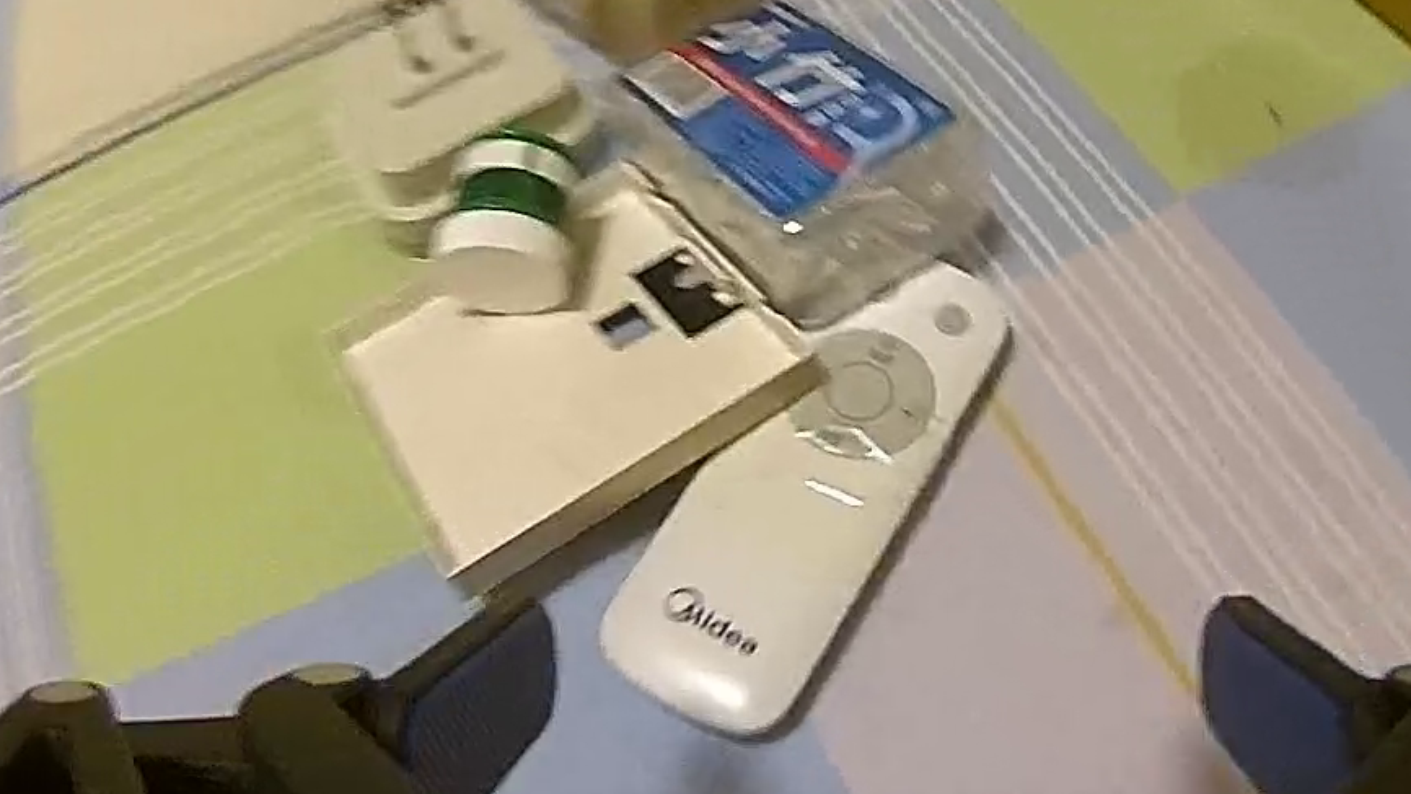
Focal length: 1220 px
**For the white remote, is its width over 5.3 cm?
A: No
B: Yes**
A: No

